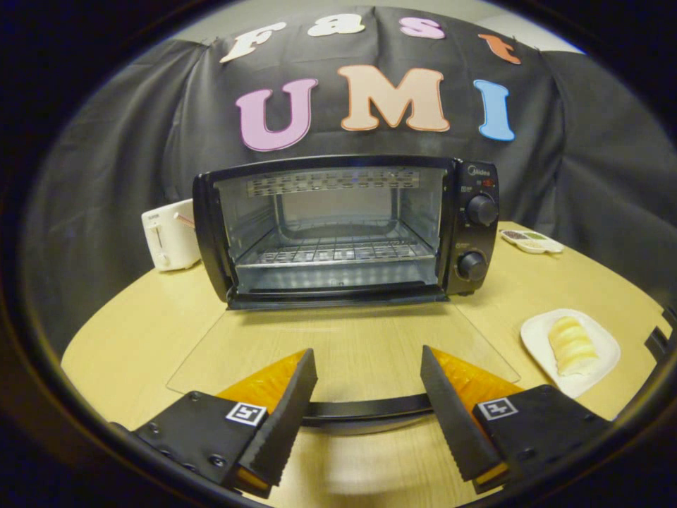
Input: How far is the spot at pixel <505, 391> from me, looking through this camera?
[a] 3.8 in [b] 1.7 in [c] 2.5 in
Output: [c]
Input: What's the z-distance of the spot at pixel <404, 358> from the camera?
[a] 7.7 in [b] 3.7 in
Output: [a]
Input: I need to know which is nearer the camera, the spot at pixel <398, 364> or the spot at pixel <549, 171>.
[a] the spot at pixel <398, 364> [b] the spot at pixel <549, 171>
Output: [a]
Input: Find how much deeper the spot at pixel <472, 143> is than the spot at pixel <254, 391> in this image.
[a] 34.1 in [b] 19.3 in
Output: [b]
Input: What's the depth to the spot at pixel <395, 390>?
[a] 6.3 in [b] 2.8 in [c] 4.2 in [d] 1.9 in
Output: [a]
